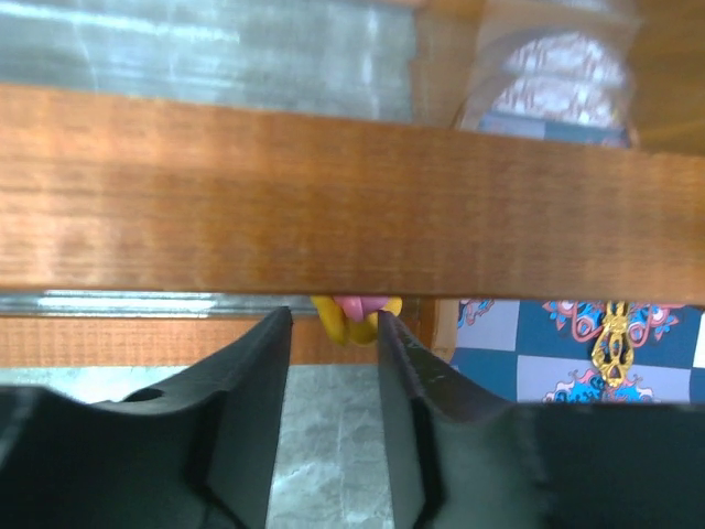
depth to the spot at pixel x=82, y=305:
18.2 cm
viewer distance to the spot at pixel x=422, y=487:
6.2 cm
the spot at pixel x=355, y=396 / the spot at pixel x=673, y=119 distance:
17.3 cm
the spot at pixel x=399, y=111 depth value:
20.9 cm
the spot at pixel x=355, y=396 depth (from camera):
21.0 cm
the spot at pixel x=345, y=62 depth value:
20.3 cm
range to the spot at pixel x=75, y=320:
17.0 cm
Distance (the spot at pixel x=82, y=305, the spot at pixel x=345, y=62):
16.1 cm
